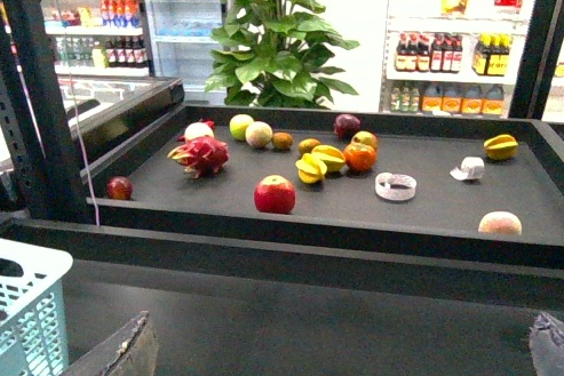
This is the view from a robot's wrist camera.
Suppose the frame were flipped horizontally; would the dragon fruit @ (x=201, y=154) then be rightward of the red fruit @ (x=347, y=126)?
yes
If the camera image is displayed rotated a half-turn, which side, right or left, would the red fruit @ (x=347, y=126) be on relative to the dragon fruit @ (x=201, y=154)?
left
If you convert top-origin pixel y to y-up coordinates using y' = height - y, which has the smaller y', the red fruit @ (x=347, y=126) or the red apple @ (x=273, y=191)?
the red apple
